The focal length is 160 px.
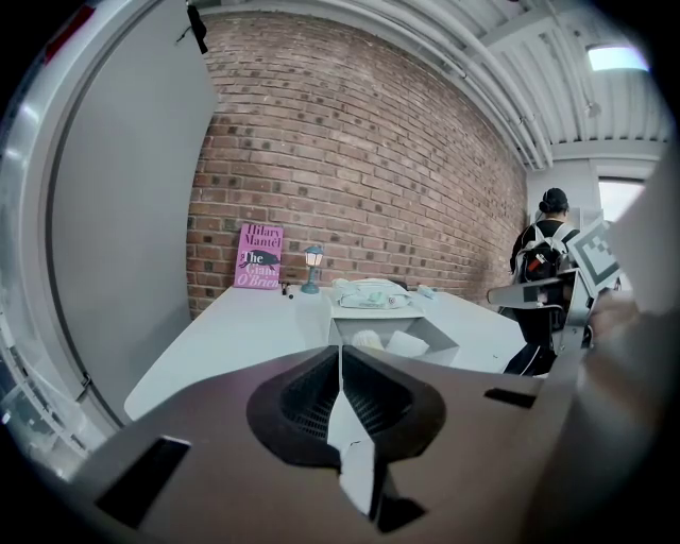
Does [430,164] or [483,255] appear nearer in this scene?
[430,164]

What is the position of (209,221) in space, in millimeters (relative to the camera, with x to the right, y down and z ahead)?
(-521, -196, 530)

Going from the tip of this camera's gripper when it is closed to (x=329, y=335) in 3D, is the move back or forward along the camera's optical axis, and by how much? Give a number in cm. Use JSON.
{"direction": "forward", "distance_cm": 19.8}

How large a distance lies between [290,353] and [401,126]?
111.8 centimetres

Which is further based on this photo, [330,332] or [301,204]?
[301,204]

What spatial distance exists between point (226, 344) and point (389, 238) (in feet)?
2.54

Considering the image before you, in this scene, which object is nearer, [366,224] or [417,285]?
[366,224]

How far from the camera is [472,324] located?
487 mm

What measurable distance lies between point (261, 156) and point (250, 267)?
1.484 ft

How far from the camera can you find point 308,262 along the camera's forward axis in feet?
1.96

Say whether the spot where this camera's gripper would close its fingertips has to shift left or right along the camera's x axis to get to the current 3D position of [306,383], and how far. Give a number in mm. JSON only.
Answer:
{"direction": "left", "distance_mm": 24}

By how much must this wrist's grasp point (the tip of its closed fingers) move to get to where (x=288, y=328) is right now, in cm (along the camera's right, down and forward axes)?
(-12.8, 8.6, 24.7)

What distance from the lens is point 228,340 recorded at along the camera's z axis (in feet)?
0.88

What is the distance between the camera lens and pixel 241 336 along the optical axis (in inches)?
11.53

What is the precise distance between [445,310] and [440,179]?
789 millimetres

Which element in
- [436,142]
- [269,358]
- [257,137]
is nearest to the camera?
[269,358]

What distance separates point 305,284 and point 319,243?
0.609 ft

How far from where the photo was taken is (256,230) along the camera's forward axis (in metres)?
0.57

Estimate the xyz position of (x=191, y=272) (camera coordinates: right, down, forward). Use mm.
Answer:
(-626, 11, 541)

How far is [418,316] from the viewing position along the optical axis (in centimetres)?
36.2

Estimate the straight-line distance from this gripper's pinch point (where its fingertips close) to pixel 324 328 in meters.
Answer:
0.26

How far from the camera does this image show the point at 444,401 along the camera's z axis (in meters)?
0.04

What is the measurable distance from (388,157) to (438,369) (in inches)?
35.62

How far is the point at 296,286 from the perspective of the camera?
66.4 centimetres

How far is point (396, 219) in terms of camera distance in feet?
2.56

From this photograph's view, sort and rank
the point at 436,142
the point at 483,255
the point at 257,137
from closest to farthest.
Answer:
the point at 257,137
the point at 436,142
the point at 483,255

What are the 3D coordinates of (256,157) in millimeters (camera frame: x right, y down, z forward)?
(-335, -457, 531)
